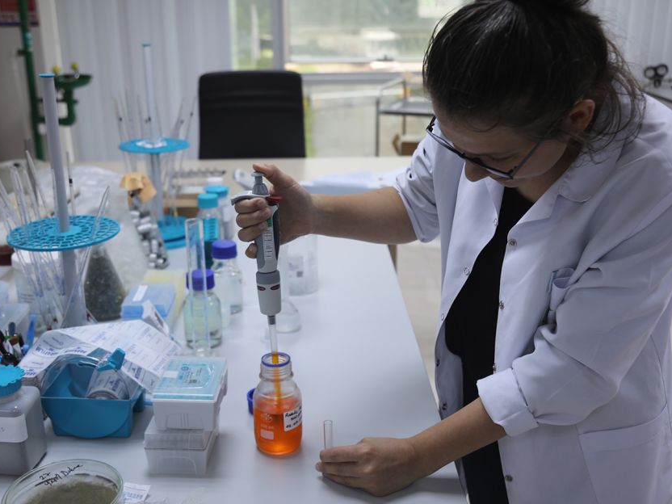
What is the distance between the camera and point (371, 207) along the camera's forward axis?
1422mm

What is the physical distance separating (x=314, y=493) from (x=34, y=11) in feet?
12.4

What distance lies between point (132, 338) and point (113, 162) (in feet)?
6.52

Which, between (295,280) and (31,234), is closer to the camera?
(31,234)

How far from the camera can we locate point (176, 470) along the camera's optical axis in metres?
1.05

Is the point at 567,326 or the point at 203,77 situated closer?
the point at 567,326

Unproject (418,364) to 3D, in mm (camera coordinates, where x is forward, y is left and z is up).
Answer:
(1365, -159, -217)

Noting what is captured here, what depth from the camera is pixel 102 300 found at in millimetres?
1466

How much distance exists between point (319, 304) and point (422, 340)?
1585 mm

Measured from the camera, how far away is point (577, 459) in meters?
1.10

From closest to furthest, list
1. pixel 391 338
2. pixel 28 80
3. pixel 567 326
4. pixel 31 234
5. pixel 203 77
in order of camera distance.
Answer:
pixel 567 326 < pixel 31 234 < pixel 391 338 < pixel 203 77 < pixel 28 80

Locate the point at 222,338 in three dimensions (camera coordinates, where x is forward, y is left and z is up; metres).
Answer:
(1.46, 0.24, -0.18)

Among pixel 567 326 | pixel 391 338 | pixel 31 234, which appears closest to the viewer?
pixel 567 326

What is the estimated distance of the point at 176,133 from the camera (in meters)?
2.19

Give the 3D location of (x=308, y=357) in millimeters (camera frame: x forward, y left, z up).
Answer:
(1394, 55, -208)

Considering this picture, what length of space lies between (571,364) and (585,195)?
0.78 ft

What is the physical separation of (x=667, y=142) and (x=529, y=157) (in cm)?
19

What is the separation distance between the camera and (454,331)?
131 cm

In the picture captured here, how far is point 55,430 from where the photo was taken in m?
1.13

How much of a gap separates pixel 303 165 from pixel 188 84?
1.80 metres

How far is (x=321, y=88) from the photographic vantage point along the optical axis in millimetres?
4840

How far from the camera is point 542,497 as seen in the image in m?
1.13

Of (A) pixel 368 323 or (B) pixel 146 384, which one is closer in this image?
(B) pixel 146 384
